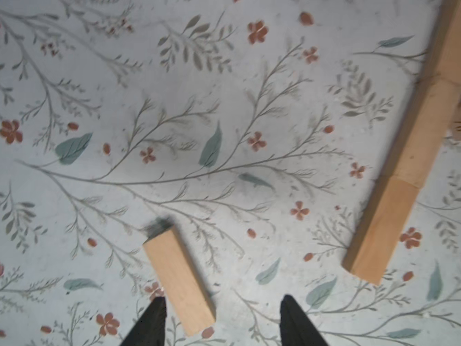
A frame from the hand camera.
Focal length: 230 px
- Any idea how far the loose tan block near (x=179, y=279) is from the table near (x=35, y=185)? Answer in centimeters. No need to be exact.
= 13
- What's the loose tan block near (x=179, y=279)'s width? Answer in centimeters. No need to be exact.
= 3
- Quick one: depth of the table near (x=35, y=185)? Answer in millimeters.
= 182
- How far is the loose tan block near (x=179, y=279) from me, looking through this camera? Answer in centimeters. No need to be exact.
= 17
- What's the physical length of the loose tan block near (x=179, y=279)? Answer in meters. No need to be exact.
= 0.08
